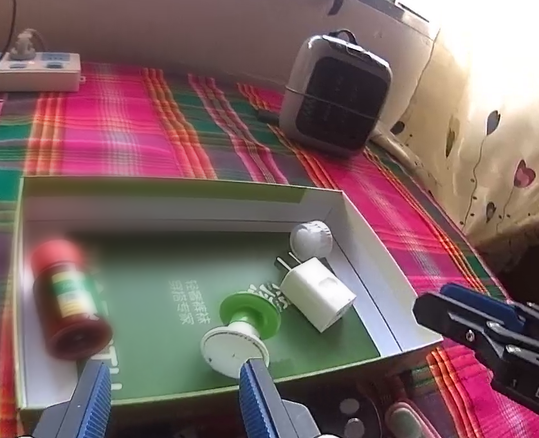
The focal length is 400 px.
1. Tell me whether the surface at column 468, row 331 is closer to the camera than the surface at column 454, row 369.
yes
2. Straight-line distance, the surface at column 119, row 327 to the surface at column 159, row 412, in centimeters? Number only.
6.3
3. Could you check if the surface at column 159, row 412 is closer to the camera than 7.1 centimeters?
no
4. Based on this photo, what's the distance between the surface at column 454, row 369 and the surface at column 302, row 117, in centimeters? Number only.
30.6
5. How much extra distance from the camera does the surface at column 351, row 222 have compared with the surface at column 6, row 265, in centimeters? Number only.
12.8
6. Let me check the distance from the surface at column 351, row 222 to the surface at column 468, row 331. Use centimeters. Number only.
15.3
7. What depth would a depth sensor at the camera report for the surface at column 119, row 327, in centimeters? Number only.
18.7
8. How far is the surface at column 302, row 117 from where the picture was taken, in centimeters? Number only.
44.6
